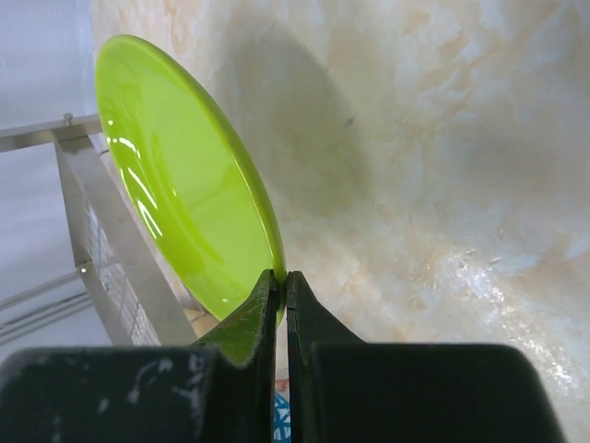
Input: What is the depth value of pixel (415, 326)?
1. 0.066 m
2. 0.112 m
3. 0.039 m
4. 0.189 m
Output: 4
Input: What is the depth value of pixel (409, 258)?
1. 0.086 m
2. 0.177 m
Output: 2
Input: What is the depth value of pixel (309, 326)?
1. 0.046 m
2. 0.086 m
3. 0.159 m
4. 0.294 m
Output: 2
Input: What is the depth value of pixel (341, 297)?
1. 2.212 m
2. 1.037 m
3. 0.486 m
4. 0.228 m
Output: 4
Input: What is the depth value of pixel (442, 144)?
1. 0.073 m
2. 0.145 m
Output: 2
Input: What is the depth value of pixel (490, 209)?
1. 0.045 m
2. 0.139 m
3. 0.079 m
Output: 2
